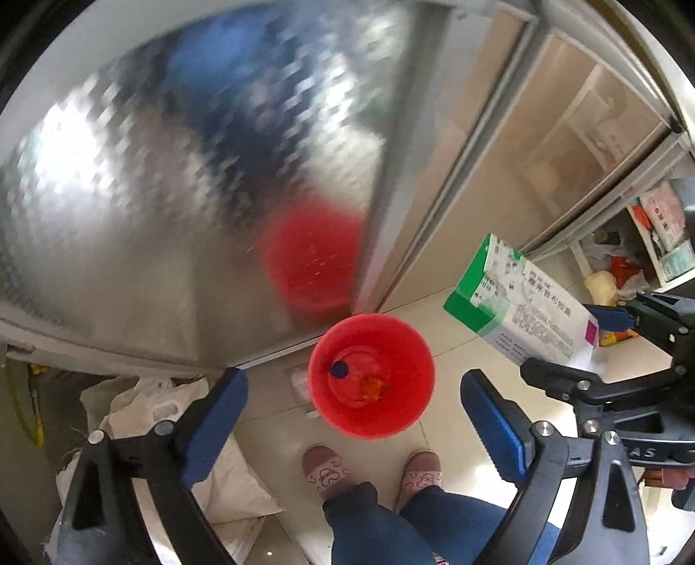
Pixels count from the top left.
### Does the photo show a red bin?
Yes.

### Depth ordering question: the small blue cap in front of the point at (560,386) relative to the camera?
No.

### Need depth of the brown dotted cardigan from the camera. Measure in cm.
I don't see a brown dotted cardigan.

